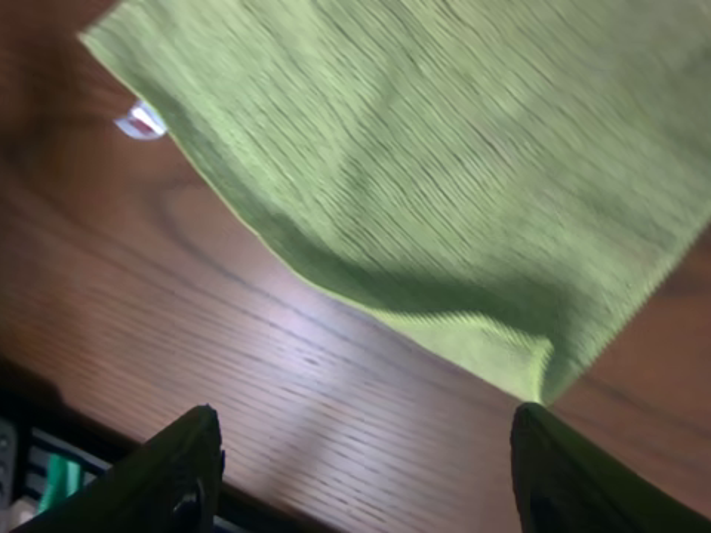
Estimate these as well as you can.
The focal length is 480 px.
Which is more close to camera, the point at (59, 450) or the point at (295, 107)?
the point at (295, 107)
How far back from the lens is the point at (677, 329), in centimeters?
21.8 centimetres
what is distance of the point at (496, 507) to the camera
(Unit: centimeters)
25.5 centimetres
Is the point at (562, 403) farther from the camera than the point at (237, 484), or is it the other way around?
the point at (237, 484)
